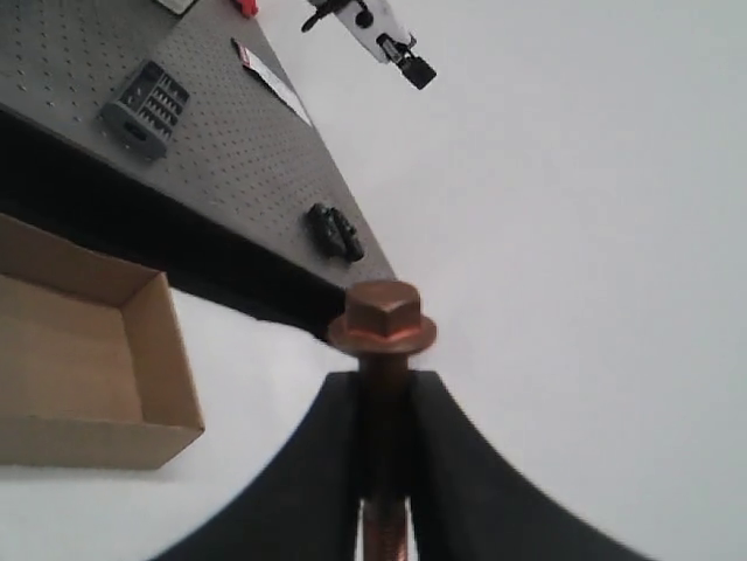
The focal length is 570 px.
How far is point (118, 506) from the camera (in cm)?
36.6
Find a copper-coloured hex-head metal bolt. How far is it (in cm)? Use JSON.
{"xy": [382, 327], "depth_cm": 10.1}
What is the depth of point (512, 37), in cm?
103.4
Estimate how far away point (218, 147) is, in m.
0.739
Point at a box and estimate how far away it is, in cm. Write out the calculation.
Pixel: (97, 388)
Edges: (102, 255), (102, 466)
Size in pixels = 466 - 255 = 211 px
True size ~ 15.5 cm
Depth = focal length * true size / size in pixels = 570 * 15.5 / 211 = 41.9 cm
